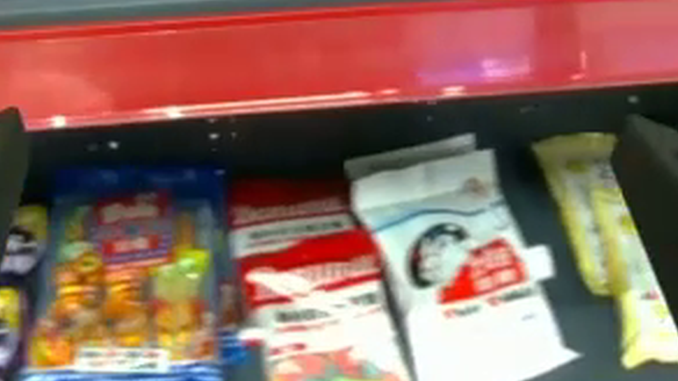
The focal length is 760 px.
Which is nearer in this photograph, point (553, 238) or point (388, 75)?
point (388, 75)

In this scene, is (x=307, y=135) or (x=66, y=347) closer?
(x=66, y=347)

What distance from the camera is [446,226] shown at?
694mm

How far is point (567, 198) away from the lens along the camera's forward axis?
77.5 cm

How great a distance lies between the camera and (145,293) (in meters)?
0.640

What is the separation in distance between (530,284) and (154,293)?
323mm

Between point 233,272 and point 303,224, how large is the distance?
0.277 ft

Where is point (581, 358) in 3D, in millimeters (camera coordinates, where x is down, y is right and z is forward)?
(144, 205, 678)

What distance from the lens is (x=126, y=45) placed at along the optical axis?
29.0cm

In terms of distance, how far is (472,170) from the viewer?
0.730 m

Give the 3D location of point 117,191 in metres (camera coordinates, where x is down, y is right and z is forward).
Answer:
(0.002, -0.209, 0.703)

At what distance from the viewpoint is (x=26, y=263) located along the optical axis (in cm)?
66.2

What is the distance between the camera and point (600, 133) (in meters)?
0.843

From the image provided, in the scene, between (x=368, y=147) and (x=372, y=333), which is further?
(x=368, y=147)

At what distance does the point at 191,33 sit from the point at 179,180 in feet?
1.467

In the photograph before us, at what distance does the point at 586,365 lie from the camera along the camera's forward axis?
0.674 metres

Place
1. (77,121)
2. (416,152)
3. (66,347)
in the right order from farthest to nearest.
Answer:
(416,152)
(66,347)
(77,121)

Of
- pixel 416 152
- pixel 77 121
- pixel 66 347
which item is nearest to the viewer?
pixel 77 121

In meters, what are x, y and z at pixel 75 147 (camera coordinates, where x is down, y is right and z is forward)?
(-0.041, -0.255, 0.718)

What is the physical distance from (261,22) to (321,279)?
38.2cm

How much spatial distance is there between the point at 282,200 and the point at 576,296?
28.7 centimetres

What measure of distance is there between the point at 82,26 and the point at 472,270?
1.517ft

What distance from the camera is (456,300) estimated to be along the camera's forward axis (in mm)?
660
